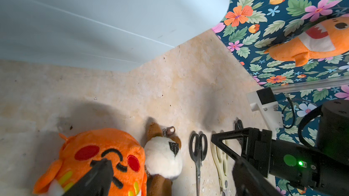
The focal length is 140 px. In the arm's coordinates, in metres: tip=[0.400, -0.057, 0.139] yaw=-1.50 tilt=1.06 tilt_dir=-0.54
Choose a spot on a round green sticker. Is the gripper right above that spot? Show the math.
Round green sticker: pixel (290, 160)
Where the gripper would land: (126, 155)
Offset right in the image ≈ 0.181 m
Offset up in the image ≈ -0.012 m
Image right, in the arm's axes = (cos(yaw), sin(yaw)) = (cos(-1.50), sin(-1.50)) = (0.071, -0.997)
Image up, in the arm's axes = (-sin(yaw), cos(yaw)) = (0.997, 0.071)
Move = offset right * image right + offset up * image up = 0.181 * (0.071, -0.997) + (-0.012) * (0.997, 0.071) = (0.001, -0.181) m
Goal = tip + move = (0.400, -0.057) + (0.001, -0.181) = (0.401, -0.238) m
Distance to move = sqrt(0.001^2 + (-0.181)^2) = 0.181 m
Lined up (within 0.02 m)? 0.181 >= 0.02, so no
